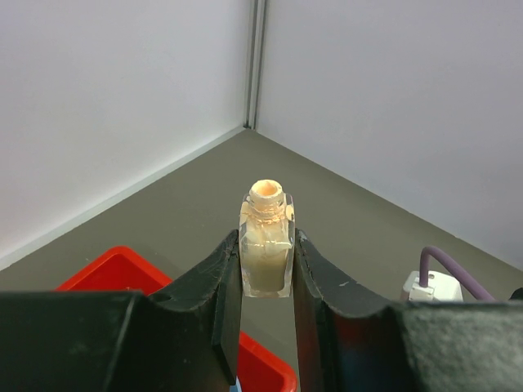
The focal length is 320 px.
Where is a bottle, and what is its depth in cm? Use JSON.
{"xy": [267, 208], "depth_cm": 11.3}
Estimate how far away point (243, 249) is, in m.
0.114
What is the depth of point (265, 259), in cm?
11.3
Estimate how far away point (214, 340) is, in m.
0.070
